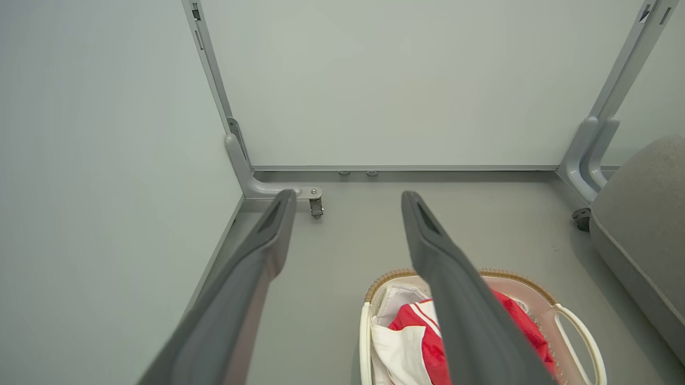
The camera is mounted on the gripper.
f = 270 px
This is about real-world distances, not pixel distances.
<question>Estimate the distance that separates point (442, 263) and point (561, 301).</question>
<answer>Approximately 26.6 in</answer>
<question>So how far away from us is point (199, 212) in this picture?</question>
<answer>Approximately 20.0 in</answer>
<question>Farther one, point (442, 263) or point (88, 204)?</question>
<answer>Point (88, 204)</answer>
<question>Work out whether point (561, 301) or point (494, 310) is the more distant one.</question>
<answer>Point (561, 301)</answer>
